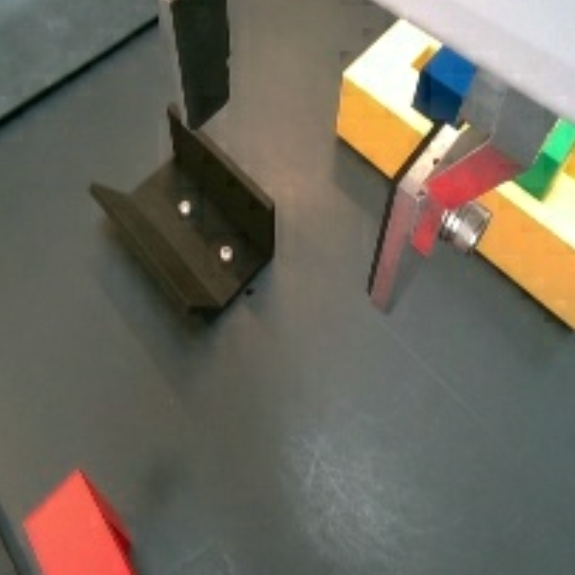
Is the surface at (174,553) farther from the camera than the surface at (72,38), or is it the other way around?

the surface at (72,38)

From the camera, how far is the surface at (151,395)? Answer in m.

0.307 m

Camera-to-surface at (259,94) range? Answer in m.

0.442 m

